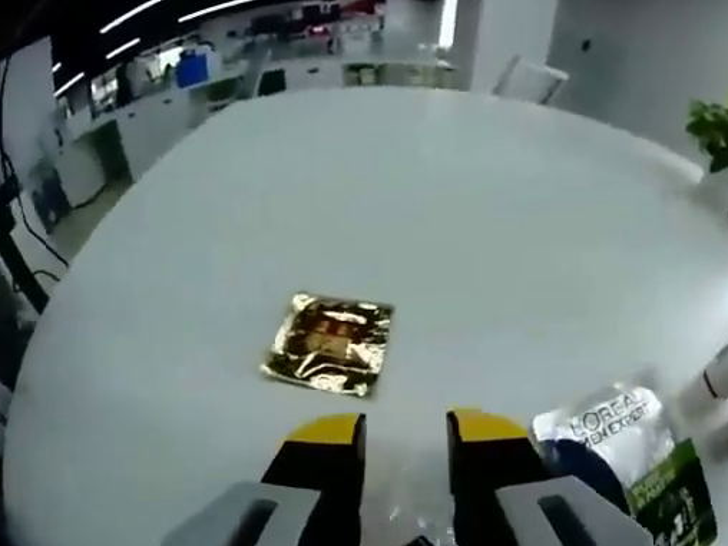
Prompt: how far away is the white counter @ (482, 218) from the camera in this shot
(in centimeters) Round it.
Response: It's roughly 26 centimeters from the lens.

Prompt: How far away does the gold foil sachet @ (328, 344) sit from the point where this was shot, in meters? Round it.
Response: The depth is 0.17 meters.

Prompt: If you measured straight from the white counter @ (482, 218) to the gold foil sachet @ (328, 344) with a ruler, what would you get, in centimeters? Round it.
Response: About 18 centimeters, straight-line.

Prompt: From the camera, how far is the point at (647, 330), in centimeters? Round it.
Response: I'd say 16 centimeters.

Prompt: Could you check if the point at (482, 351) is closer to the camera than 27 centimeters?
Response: Yes.

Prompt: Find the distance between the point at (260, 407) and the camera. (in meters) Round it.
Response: I'd estimate 0.14 meters.

